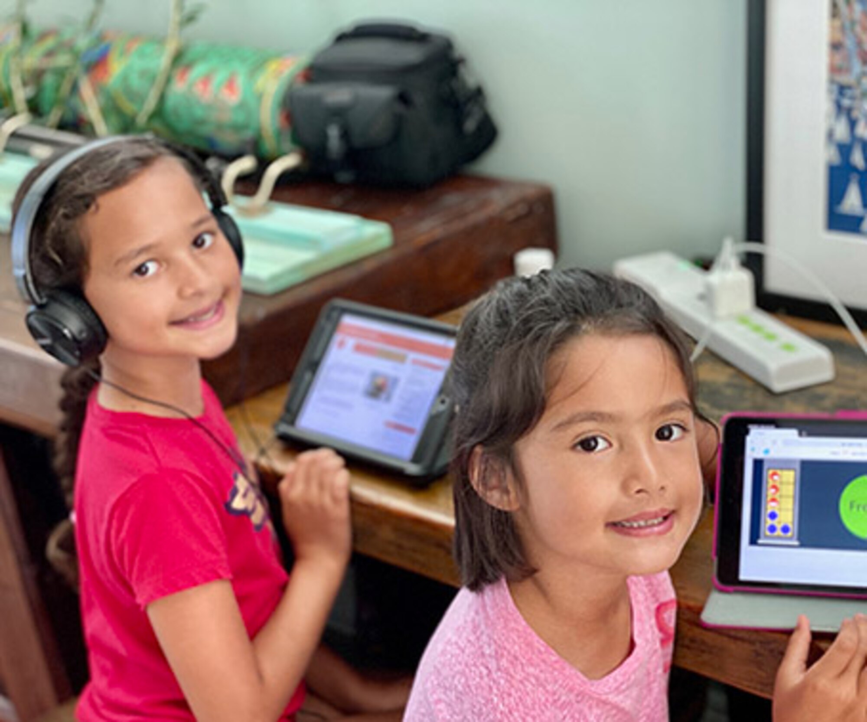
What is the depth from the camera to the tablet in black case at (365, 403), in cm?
141.3
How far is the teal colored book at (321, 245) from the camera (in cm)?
168.5
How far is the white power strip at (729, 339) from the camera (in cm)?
150.1
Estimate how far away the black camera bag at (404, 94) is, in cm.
187.3
